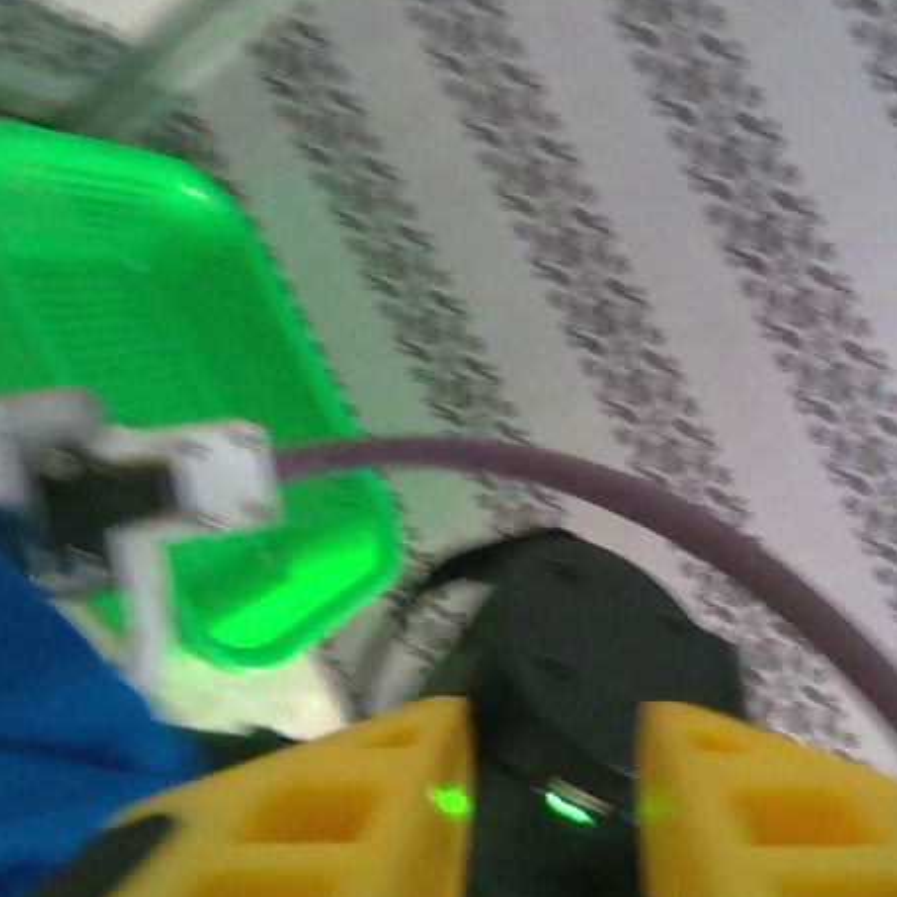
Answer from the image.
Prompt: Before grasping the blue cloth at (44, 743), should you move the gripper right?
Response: no

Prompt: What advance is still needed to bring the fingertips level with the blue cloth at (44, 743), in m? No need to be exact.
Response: 0.04 metres

